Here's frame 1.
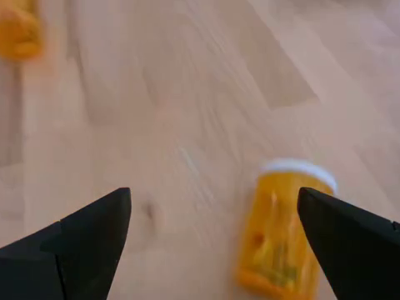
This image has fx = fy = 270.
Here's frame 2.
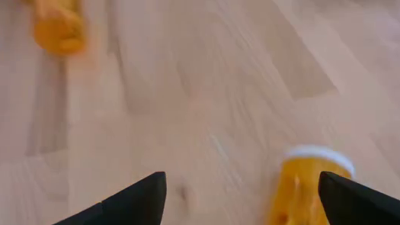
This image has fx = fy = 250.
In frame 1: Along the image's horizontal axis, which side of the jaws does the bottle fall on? Left
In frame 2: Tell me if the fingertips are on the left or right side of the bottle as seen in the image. Right
